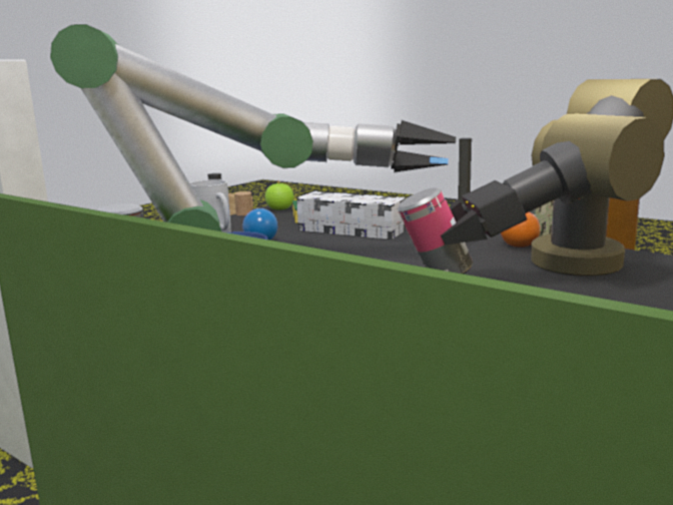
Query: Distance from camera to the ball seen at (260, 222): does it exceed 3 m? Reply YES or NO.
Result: NO
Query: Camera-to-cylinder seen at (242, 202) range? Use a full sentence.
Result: The scene depth at the cylinder seen at (242, 202) is 1.48 m.
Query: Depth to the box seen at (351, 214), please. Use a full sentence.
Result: The range from the camera to the box seen at (351, 214) is 1.26 m.
